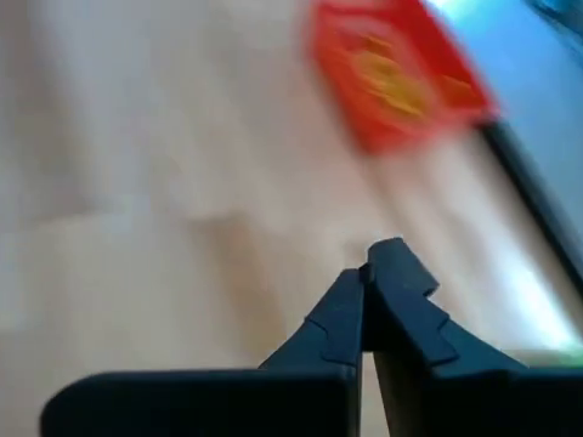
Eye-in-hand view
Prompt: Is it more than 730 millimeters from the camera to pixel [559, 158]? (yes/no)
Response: Yes

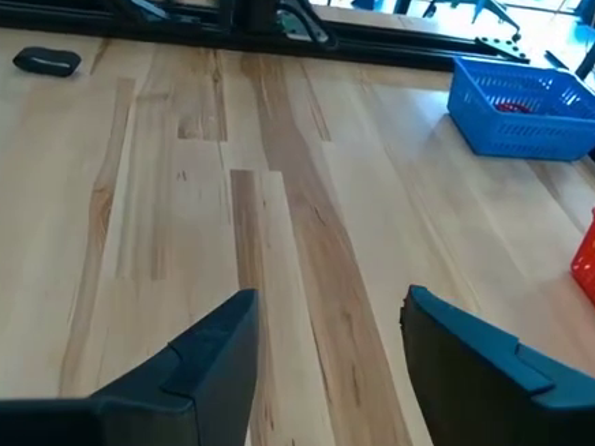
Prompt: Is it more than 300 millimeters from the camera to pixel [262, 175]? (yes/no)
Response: Yes

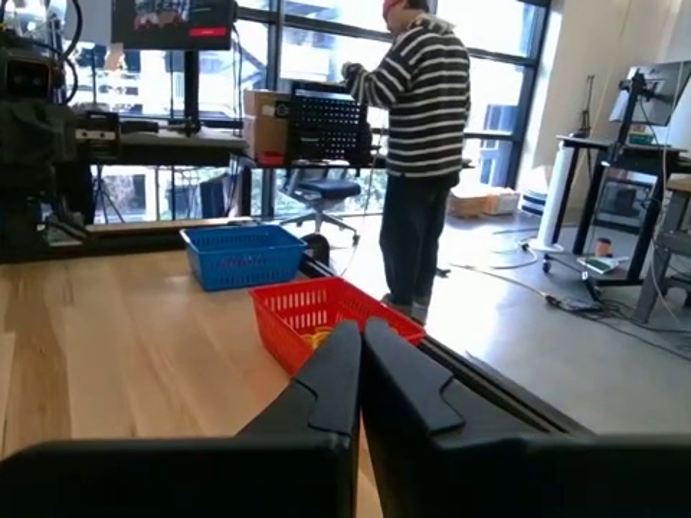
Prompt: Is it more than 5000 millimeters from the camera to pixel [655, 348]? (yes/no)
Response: No

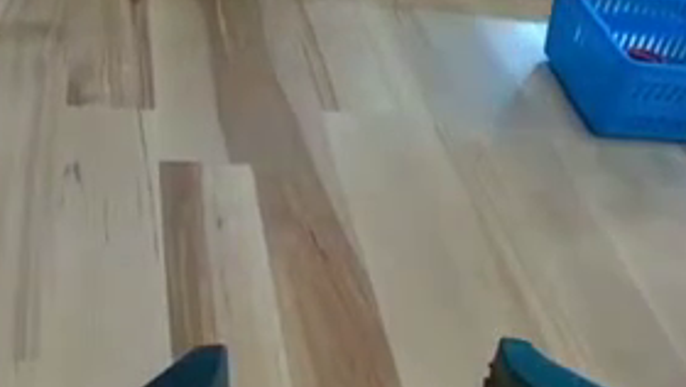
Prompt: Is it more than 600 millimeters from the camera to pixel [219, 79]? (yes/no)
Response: No

